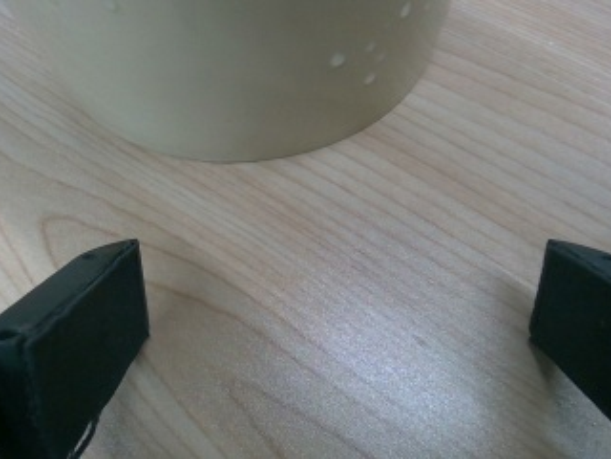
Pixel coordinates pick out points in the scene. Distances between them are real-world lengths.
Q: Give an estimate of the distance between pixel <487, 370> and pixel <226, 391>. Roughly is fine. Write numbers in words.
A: fifty-nine millimetres
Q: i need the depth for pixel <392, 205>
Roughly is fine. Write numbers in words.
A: one hundred thirteen millimetres
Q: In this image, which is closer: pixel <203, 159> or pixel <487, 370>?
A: pixel <487, 370>
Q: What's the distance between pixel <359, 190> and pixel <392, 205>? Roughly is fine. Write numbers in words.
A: ten millimetres
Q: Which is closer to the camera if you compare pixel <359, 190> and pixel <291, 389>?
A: pixel <291, 389>
